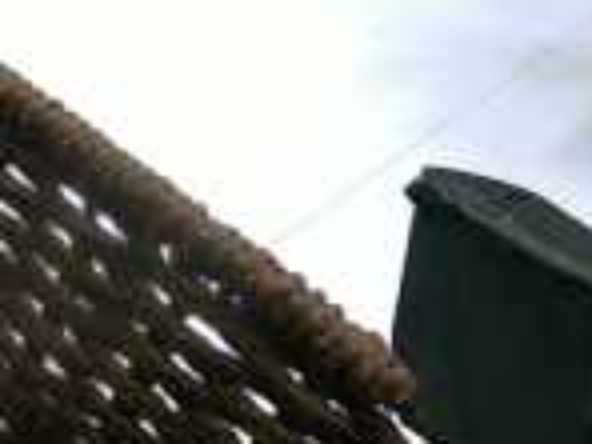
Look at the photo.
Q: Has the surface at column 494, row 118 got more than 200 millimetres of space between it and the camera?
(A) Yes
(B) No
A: A
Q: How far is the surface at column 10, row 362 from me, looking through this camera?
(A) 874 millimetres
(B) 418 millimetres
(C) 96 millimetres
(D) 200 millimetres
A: D
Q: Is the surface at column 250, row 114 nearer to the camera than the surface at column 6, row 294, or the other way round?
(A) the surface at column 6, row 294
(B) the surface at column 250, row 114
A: A
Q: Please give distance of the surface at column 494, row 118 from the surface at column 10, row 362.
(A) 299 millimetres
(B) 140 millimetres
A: A
